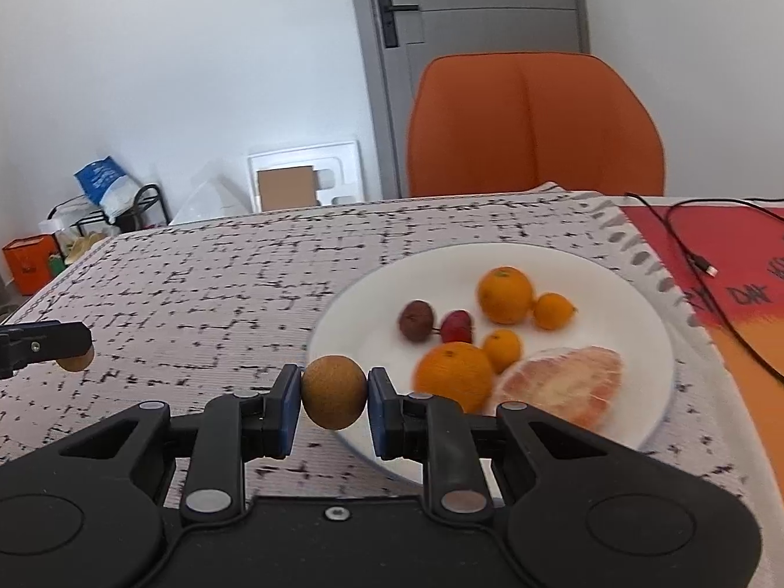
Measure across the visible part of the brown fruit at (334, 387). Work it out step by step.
Actual size ≈ 2.3 cm
Edge pixels: (334, 355), (334, 430)
Size in the image = 430 − 355 = 75 px
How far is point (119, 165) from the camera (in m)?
1.872
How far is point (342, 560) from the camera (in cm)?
4.6
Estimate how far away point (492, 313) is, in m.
0.267
